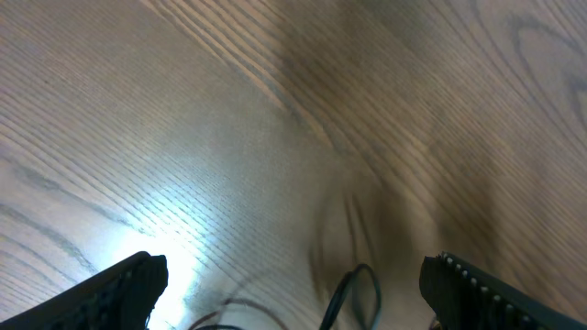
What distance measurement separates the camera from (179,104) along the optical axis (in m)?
0.297

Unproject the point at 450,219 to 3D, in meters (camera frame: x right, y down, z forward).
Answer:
(0.187, 0.065, 0.357)

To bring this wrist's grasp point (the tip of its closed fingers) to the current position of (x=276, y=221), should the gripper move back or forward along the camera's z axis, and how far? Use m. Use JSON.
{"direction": "forward", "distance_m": 0.227}

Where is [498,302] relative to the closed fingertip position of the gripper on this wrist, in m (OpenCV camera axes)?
(0.049, -0.001, -0.025)

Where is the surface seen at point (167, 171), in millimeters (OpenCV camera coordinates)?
(-129, 6, 300)

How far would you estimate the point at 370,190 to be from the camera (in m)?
0.337

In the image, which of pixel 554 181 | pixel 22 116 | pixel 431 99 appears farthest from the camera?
pixel 554 181

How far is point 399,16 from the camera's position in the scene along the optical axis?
328 mm

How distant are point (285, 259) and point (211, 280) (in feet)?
0.268

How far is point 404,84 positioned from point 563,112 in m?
0.220

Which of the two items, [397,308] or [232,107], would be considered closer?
[232,107]

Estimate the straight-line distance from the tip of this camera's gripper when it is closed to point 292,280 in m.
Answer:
0.252

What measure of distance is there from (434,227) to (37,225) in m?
0.421

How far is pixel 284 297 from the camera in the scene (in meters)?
0.330

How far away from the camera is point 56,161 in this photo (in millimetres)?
283

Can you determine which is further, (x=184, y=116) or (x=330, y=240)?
(x=330, y=240)

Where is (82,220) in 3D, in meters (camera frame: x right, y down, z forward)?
(-0.210, 0.054, 0.290)

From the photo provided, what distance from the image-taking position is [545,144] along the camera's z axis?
14.59 inches

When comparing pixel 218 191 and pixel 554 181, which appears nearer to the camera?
pixel 218 191

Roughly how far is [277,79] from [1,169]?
0.275m

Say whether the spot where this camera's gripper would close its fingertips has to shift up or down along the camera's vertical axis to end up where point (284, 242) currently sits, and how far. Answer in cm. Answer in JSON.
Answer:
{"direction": "down", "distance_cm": 5.0}

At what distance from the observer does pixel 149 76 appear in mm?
291

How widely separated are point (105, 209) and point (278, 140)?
18.5 cm

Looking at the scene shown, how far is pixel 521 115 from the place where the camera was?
362 millimetres

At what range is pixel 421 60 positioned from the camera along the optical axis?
1.100ft

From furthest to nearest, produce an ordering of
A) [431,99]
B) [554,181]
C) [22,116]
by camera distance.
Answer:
[554,181] > [431,99] > [22,116]

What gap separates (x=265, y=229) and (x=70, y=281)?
0.200 m
